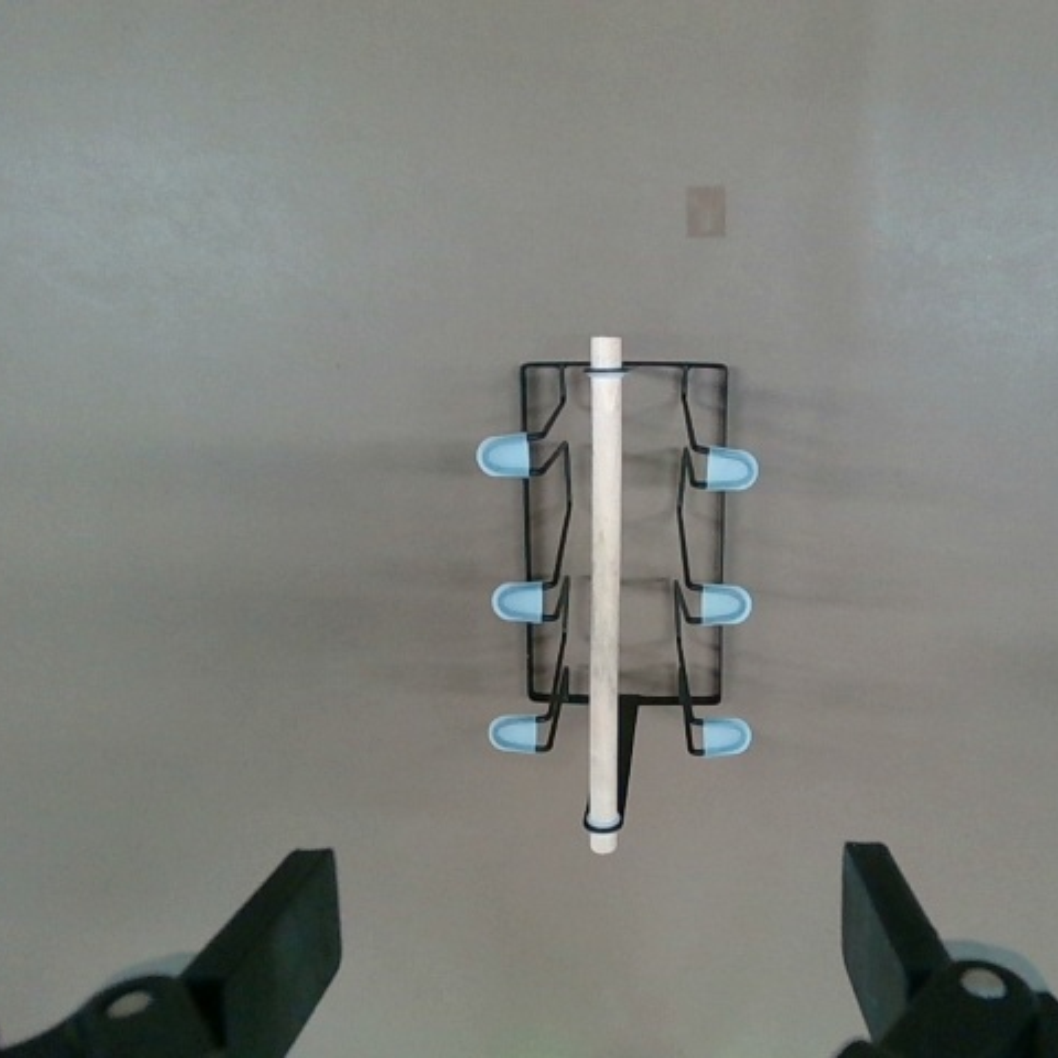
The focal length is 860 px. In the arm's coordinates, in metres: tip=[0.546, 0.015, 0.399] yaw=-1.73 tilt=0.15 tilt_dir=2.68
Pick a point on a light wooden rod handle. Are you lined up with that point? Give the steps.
Light wooden rod handle: at (602, 598)
Where the gripper would land: (659, 491)
Error right in the image ~ -0.021 m
Error up in the image ~ -0.020 m
Image right, in the arm's axes = (cos(yaw), sin(yaw)) = (cos(-1.73), sin(-1.73)) = (-0.159, -0.987)
Image up, in the arm's axes = (-sin(yaw), cos(yaw)) = (0.987, -0.159)
Move = error right * image right + error up * image up = -0.021 * (-0.159, -0.987) + (-0.020) * (0.987, -0.159) = (-0.016, 0.024) m
Target = tip + move = (0.546, 0.015) + (-0.016, 0.024) = (0.530, 0.039) m
Distance to move = sqrt((-0.016)**2 + 0.024**2) = 0.029 m
Lined up (within 0.02 m)? 0.029 >= 0.02, so no
